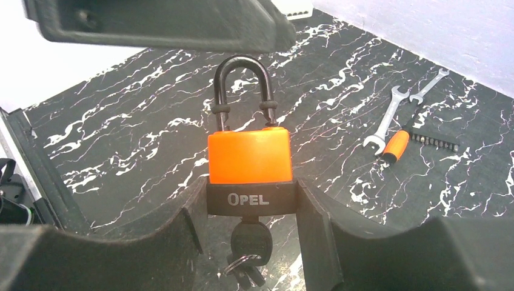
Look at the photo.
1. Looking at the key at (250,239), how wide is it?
Approximately 0.8 inches.
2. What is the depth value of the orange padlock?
Approximately 5.1 inches.
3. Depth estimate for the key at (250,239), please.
Approximately 5.2 inches.
